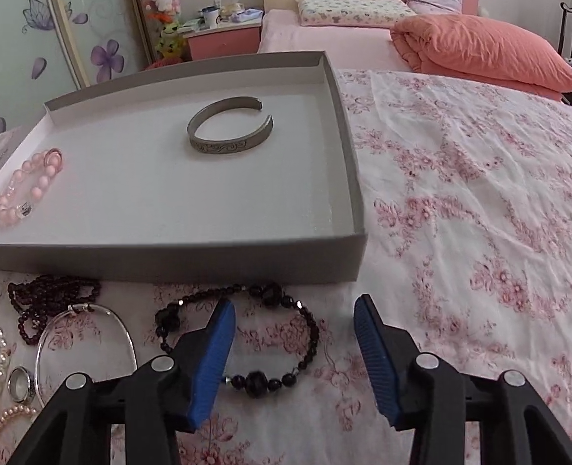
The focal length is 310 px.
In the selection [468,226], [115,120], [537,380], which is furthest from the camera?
[115,120]

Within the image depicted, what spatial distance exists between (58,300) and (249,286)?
0.110 metres

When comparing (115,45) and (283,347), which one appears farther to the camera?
(115,45)

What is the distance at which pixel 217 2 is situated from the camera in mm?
1563

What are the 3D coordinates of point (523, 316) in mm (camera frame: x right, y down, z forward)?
(116, 42, 113)

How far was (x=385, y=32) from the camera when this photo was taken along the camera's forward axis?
4.102 feet

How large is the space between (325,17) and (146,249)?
1.655 meters

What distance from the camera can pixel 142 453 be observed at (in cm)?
4.7

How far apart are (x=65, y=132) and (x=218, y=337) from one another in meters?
0.309

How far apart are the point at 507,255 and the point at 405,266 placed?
64 millimetres

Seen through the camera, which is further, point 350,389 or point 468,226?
point 468,226

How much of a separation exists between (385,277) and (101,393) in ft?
0.407

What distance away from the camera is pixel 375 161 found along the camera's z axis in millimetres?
188

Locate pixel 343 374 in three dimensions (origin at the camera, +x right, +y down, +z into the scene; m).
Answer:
(0.022, 0.056, 0.111)

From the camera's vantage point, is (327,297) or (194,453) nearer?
(194,453)

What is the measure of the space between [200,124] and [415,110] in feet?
0.586

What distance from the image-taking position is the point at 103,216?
173 millimetres

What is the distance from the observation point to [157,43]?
5.360ft

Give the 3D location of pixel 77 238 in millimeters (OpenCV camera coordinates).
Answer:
(-135, 4, 164)

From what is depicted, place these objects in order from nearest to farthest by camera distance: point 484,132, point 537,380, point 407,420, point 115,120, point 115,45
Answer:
point 407,420 → point 537,380 → point 484,132 → point 115,120 → point 115,45

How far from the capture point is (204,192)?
178 millimetres

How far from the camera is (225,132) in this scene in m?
0.215

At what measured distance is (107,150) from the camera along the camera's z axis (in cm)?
22.1
